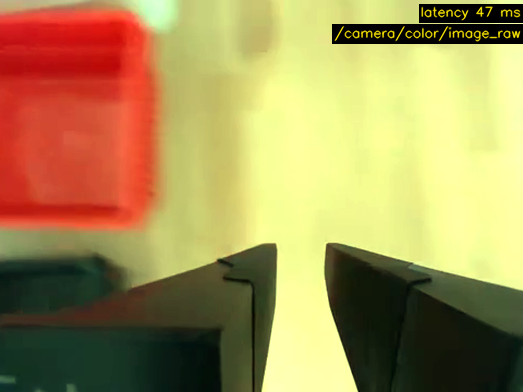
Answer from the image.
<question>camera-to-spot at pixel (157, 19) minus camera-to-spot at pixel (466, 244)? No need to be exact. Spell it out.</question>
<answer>Ninety-four millimetres.</answer>
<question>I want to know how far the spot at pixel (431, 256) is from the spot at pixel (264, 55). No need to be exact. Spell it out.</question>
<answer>Three hundred eleven millimetres.</answer>
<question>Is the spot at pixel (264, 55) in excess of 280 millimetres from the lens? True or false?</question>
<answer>True.</answer>
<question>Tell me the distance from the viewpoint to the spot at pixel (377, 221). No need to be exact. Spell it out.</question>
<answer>Three hundred ninety-one millimetres.</answer>
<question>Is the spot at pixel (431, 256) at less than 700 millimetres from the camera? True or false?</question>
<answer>True.</answer>
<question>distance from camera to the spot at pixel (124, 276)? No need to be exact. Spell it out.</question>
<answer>Four hundred six millimetres.</answer>
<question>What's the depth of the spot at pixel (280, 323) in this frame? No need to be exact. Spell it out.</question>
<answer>Three hundred eighty millimetres.</answer>
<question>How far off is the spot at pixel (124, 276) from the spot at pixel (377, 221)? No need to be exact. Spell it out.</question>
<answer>Two hundred ninety-five millimetres.</answer>
